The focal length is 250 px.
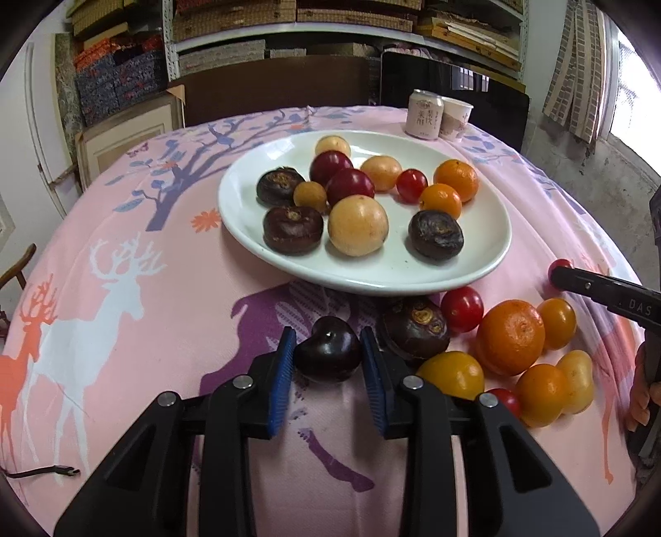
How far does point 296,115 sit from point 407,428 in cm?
53.5

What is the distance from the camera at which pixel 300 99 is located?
91.3 centimetres

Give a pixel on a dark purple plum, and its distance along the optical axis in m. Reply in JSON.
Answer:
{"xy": [328, 355], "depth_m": 0.110}

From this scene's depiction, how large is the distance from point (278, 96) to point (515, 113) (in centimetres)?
131.8

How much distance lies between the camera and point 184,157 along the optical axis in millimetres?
323

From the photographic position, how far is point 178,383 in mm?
117

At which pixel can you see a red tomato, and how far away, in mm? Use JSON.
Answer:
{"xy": [462, 303], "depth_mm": 132}

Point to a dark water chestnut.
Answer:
(415, 330)

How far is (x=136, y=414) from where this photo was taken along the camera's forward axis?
3.87 inches

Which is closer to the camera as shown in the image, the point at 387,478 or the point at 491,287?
the point at 387,478

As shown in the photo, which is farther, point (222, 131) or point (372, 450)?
point (222, 131)

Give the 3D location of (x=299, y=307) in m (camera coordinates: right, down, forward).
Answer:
(-0.017, 0.022, 0.156)

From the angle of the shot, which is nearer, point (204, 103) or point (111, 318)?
point (111, 318)

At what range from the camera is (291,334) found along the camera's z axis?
0.117 metres

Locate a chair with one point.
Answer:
(18, 267)

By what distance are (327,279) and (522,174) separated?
1.353 ft

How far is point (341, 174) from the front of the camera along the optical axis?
0.613ft

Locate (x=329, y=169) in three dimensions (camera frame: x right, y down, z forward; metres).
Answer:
(0.002, -0.089, 0.207)

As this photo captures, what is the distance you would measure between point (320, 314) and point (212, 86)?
113.4 cm

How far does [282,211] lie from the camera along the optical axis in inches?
6.73

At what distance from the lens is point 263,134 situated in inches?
14.67

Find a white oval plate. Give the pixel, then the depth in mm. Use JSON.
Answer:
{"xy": [488, 231], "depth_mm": 183}
